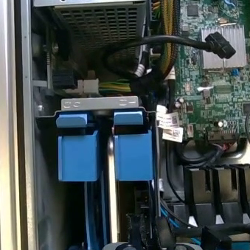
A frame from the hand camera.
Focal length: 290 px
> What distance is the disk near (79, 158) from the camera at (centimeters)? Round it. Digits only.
17
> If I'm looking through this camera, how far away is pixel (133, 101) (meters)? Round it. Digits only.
0.17
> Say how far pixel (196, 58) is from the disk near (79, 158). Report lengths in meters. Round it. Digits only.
0.19
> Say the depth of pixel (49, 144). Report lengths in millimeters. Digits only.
177
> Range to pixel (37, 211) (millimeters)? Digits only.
156
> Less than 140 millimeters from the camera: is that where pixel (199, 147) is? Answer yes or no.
no
